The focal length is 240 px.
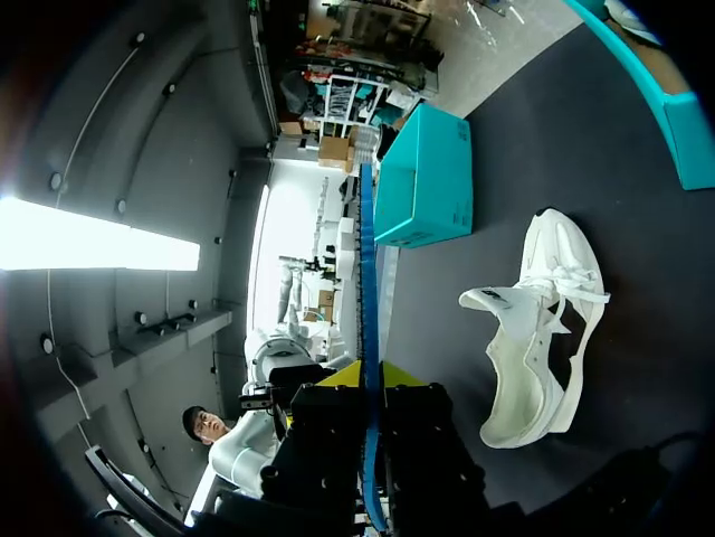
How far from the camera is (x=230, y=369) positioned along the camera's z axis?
13.979ft

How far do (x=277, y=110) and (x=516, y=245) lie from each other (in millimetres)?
5124

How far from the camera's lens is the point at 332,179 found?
4.563 meters

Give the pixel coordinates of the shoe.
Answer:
(536,324)

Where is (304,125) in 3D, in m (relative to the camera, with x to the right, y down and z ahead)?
(-1.384, -3.019, 3.900)

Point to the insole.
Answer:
(368, 281)

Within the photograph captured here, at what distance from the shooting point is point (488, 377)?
1.153ft

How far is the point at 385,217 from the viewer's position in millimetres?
792

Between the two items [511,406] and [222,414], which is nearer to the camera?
[511,406]

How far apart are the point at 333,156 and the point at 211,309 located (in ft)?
12.579

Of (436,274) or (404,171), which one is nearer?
(436,274)

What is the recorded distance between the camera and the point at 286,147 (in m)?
4.426

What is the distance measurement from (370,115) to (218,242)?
3.727 meters

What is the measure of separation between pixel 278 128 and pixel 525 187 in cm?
548.6

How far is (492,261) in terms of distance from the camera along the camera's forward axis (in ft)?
1.290

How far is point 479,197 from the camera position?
436 mm

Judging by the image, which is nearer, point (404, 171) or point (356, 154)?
point (404, 171)

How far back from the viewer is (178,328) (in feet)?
7.964

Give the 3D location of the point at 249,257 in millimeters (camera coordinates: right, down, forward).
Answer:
(-2541, -367, 4363)
